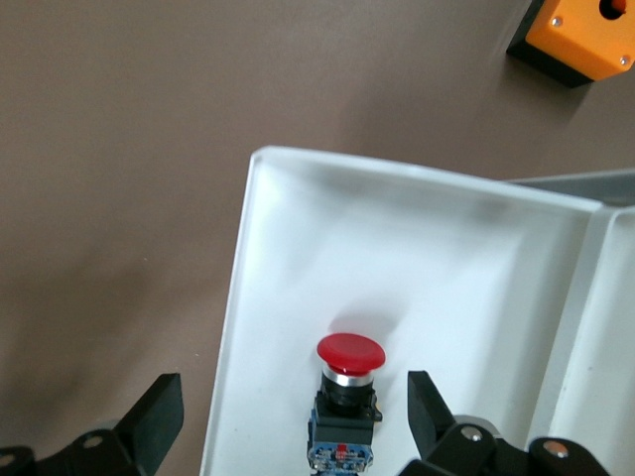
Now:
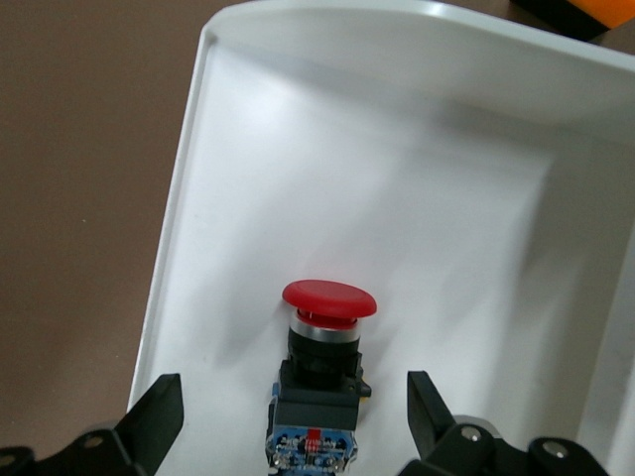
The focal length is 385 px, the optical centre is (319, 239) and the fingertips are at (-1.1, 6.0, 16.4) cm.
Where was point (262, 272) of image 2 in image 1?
[300, 327]
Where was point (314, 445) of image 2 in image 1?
[342, 455]
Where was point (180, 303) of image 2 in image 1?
[241, 352]
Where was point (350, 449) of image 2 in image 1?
[368, 457]
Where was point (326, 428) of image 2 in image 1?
[350, 444]
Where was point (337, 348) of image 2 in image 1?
[357, 390]
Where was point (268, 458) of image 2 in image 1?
[309, 463]
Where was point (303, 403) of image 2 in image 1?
[334, 426]
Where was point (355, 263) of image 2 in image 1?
[370, 319]
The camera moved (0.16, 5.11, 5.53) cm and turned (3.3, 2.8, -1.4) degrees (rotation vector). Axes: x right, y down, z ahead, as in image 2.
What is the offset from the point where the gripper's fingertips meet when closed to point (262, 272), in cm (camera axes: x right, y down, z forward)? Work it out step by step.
In image 1: (300, 327)
Lens distortion: small
Without the rotation = (300, 327) rotated by (-3.3, -2.8, 1.4) degrees = (278, 350)
Disparity in y = 350 - 272 = 78 px
Pixels from centre = 350 - 239 = 111 px
Depth = (focal length * move down - pixels from centre * move ahead) / disparity = (385 * 5.11 - 111 * 5.53) / 78 = (1967.35 - 613.83) / 78 = 1353.52 / 78 = 17.4 cm
Right of the camera = (x - centre x) * depth / focal length = (262 - 319) * 17.4 / 385 = -2.6 cm
Down from the camera = (y - centre y) * depth / focal length = (272 - 239) * 17.4 / 385 = 1.5 cm
From the fingertips = (right, down, depth) - fingertips = (-2.6, 1.5, 17.4) - (-1.1, 6.0, 16.4) = (-1.5, -4.5, 1.0) cm
Would closing now pinch that exact spot? no
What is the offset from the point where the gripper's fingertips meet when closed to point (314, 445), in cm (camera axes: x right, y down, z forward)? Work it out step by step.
In image 1: (342, 455)
Lens distortion: small
Without the rotation = (342, 455) rotated by (-3.3, -2.8, 1.4) degrees = (318, 485)
Disparity in y = 485 - 445 = 40 px
Pixels from centre = 485 - 239 = 246 px
Depth = (focal length * move down - pixels from centre * move ahead) / disparity = (385 * 5.11 - 246 * 5.53) / 40 = (1967.35 - 1360.38) / 40 = 606.97 / 40 = 15.2 cm
Right of the camera = (x - centre x) * depth / focal length = (314 - 319) * 15.2 / 385 = -0.2 cm
Down from the camera = (y - centre y) * depth / focal length = (445 - 239) * 15.2 / 385 = 8.1 cm
From the fingertips = (right, down, depth) - fingertips = (-0.2, 8.1, 15.2) - (-1.1, 6.0, 16.4) = (0.9, 2.1, -1.2) cm
Would closing now pinch that exact spot? no
